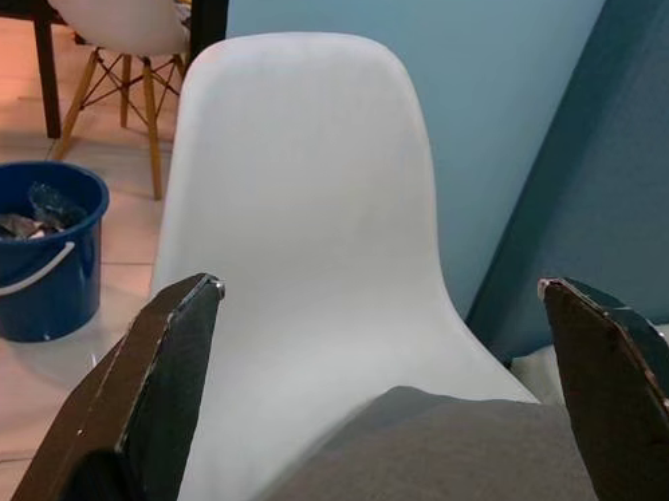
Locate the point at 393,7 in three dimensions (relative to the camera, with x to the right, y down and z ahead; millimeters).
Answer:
(61, -247, 548)

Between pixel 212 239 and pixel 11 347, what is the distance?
76.0 centimetres

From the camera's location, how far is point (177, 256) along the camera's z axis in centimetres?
47.6

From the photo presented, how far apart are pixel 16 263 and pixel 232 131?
64.8cm

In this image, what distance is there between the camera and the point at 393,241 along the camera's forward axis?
65.6cm

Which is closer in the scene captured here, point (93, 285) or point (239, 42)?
point (239, 42)

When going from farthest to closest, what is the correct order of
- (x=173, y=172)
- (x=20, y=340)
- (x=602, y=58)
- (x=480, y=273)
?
(x=20, y=340) > (x=480, y=273) > (x=602, y=58) > (x=173, y=172)

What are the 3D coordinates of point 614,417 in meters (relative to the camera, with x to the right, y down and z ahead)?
(0.042, 0.025, 0.083)

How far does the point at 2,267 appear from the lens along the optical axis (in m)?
0.943

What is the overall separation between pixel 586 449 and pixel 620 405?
1.5 centimetres

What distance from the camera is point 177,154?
0.460 m

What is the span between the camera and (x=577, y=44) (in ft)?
1.999

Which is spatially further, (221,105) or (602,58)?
(602,58)

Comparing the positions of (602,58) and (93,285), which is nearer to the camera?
(602,58)

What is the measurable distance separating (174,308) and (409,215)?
0.570 m

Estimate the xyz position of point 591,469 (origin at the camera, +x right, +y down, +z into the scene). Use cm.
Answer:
(4.2, 3.5, 8.9)

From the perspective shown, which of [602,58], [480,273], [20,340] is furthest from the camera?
[20,340]

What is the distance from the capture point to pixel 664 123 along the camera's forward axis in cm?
60.9

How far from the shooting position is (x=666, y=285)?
78.3 centimetres

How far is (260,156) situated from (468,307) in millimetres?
481

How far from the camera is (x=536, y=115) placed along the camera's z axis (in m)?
0.657

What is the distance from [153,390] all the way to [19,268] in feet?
3.310

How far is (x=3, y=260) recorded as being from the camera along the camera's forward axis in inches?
36.78
